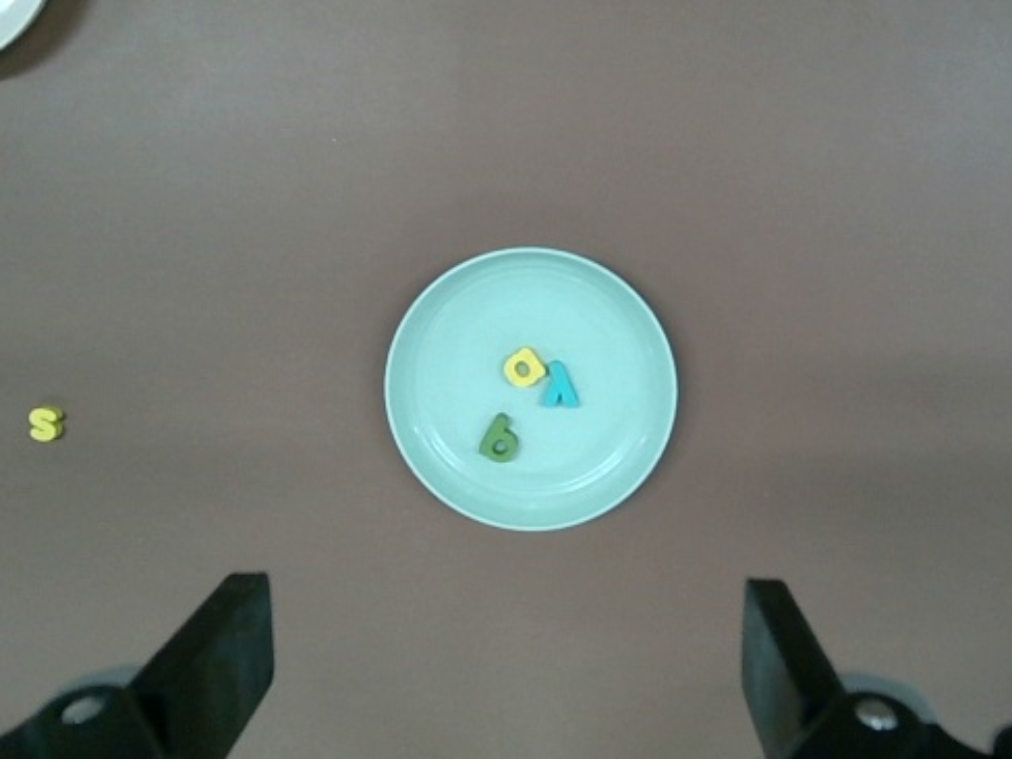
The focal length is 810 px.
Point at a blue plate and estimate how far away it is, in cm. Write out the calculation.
Location: (577, 461)
Opposite edges: (386, 389), (677, 389)
Span in pixels = 677 − 386 = 291 px
Actual span ≈ 19.8 cm
Distance from the camera = focal length × actual span ÷ span in pixels = 810 × 19.8 ÷ 291 = 55.1 cm
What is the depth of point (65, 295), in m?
0.57
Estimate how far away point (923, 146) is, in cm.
53.5
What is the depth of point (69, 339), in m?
0.57
